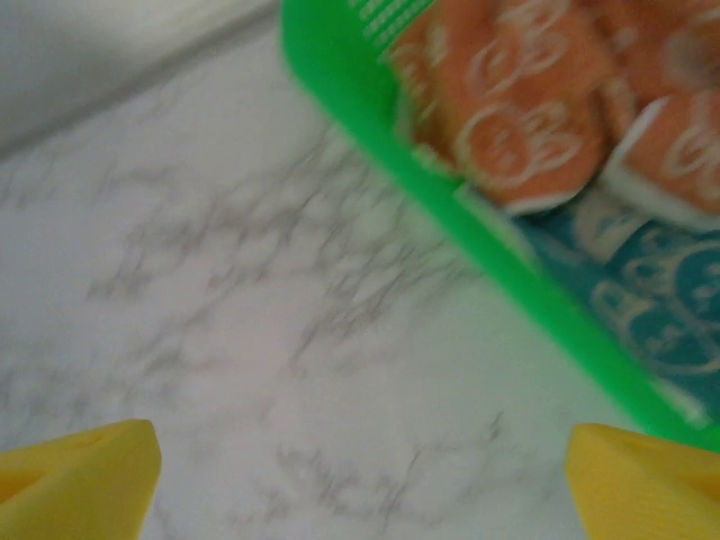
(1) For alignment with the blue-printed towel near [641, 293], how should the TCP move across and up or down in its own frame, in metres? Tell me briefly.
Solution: Move 0.153 m right and 0.039 m down.
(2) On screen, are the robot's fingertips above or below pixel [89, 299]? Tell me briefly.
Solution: The robot's fingertips appear below pixel [89, 299] in the 2D image.
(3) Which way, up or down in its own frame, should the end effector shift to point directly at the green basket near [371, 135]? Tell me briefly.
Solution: Move the gripper up.
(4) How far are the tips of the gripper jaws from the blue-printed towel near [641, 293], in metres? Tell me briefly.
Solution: About 0.216 m.
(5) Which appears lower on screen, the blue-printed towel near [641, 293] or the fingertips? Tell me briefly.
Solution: The fingertips are lower in the photo.
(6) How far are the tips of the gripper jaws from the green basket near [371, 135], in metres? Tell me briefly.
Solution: About 0.161 m.
